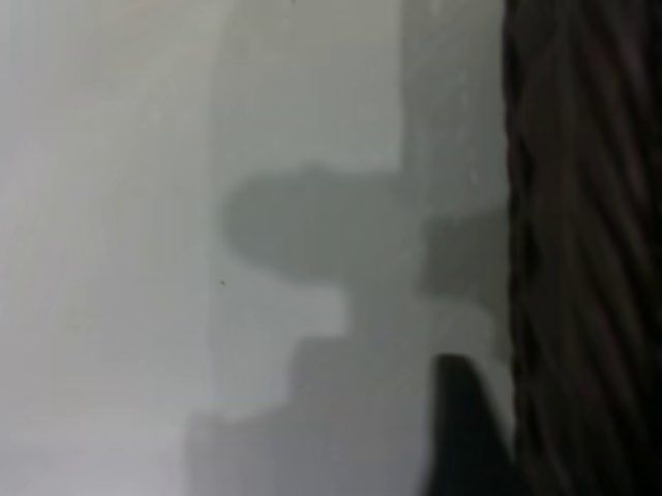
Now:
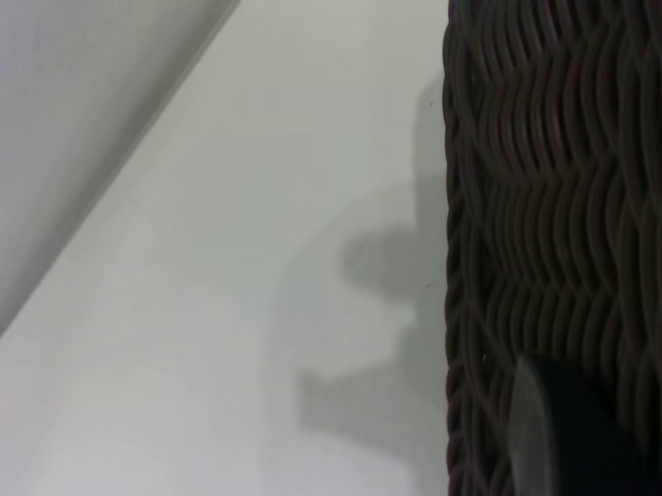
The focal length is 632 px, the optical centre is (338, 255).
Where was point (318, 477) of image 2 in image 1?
out of view
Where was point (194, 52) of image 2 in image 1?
out of view
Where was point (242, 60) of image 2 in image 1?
out of view
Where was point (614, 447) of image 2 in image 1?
on the gripper
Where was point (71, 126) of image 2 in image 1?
out of view
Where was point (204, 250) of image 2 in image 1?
out of view
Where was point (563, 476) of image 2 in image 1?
on the gripper
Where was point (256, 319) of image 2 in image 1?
out of view
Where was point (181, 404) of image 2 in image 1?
out of view
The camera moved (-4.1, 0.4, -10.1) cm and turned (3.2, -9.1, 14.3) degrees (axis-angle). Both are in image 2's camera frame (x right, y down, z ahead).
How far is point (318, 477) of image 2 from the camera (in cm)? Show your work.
In image 1: out of view, so can't triangulate
Depth ≈ 30.0 cm
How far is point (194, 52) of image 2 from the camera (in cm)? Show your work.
In image 1: out of view, so can't triangulate
Depth ≈ 32.6 cm
